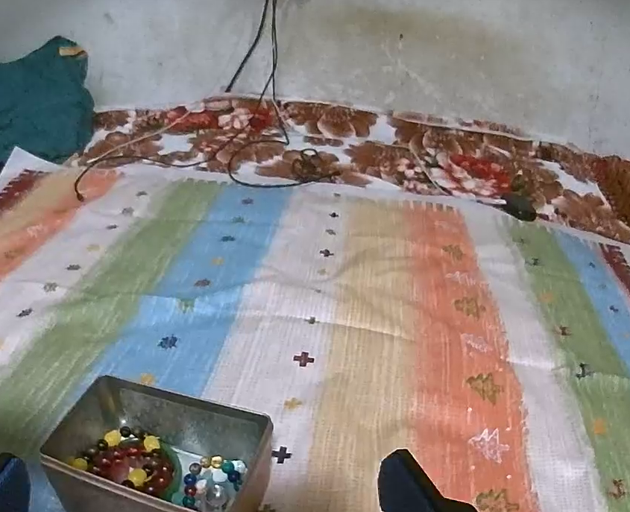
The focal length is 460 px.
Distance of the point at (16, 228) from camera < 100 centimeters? Yes.
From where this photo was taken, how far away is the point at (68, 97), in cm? 101.1 centimeters.
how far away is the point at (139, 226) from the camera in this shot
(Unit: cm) 65.6 centimeters.
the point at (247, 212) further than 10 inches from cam Yes.
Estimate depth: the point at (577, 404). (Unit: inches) 16.1 inches.
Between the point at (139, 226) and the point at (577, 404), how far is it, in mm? 627 millimeters.
